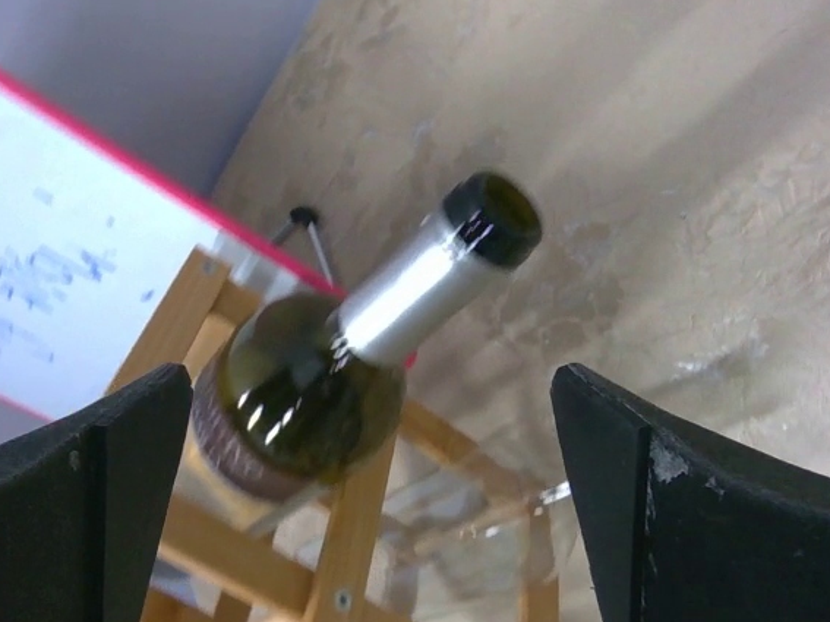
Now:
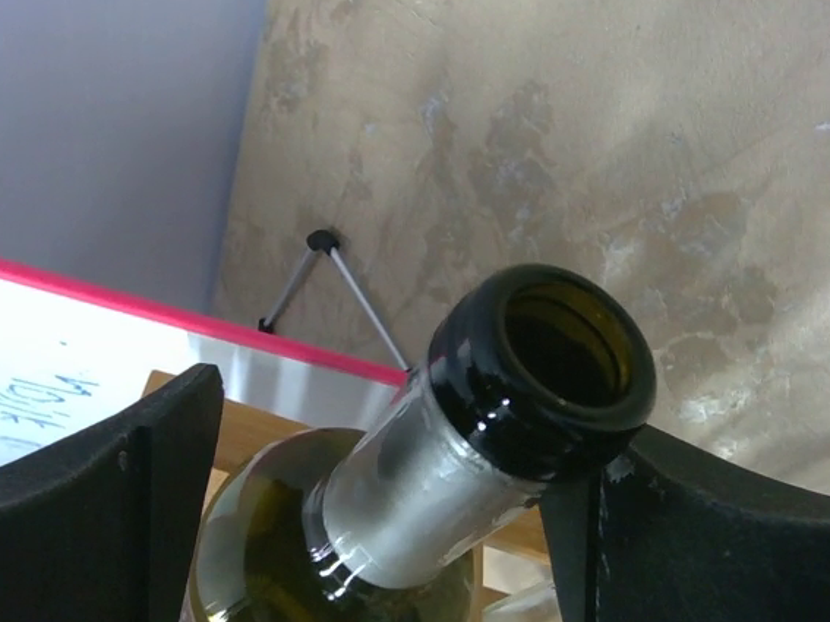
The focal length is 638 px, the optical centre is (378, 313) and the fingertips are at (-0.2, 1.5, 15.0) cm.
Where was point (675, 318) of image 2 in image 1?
[557, 306]
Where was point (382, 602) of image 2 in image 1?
[361, 375]
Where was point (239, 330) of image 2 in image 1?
[257, 240]
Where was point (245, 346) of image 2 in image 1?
[257, 252]
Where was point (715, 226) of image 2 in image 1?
[594, 245]
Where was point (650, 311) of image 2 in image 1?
[542, 299]
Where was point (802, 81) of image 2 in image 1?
[658, 161]
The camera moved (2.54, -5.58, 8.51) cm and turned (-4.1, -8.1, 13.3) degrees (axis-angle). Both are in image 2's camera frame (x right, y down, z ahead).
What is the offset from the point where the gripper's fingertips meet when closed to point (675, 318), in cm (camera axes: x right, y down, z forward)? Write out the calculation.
In image 1: (557, 306)
Lens distortion: small
With the camera's turn undone = (557, 306) rotated by (4.1, 8.1, -13.3) degrees = (647, 205)
Shift in y = 205 - 318 = -113 px
Pixels from centre = 205 - 313 = -108 px
Depth = (focal length * move down - pixels from centre * move ahead) / shift = (638 * (-5.58) - (-108) * 8.51) / (-113) = (-3560.04 - (-919.08)) / (-113) = -2640.96 / (-113) = 23.4 cm
Right of the camera = (x - centre x) * depth / focal length = (675 - 378) * 23.4 / 638 = 10.9 cm
Down from the camera = (y - centre y) * depth / focal length = (318 - 313) * 23.4 / 638 = 0.2 cm
From the fingertips = (right, down, depth) - fingertips = (10.9, 0.2, 23.4) - (-0.2, 1.5, 15.0) = (11.1, -1.3, 8.4) cm
Between the fingers? no
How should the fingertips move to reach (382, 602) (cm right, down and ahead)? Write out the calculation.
In image 1: (361, 375)
Lens distortion: small
With the camera's turn undone = (361, 375) rotated by (4.1, 8.1, -13.3) degrees = (460, 322)
Shift in y = 322 - 602 = -280 px
Pixels from centre = 322 - 313 = 9 px
Depth = (focal length * move down - pixels from centre * move ahead) / shift = (638 * (-5.58) - 9 * 8.51) / (-280) = (-3560.04 - 76.59) / (-280) = -3636.63 / (-280) = 13.0 cm
Right of the camera = (x - centre x) * depth / focal length = (382 - 378) * 13.0 / 638 = 0.1 cm
Down from the camera = (y - centre y) * depth / focal length = (602 - 313) * 13.0 / 638 = 5.9 cm
From the fingertips = (right, down, depth) - fingertips = (0.1, 5.9, 13.0) - (-0.2, 1.5, 15.0) = (0.3, 4.4, -2.0) cm
Between the fingers? maybe
